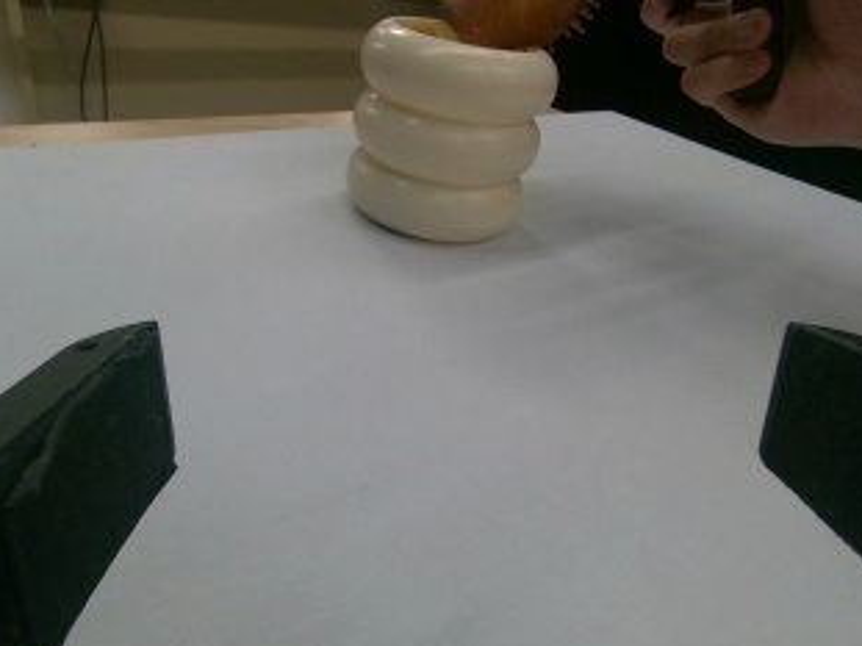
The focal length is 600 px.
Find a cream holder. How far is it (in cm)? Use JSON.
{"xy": [455, 95], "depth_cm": 28.5}
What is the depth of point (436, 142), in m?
0.297
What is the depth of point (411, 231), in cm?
32.2
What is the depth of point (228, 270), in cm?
27.1
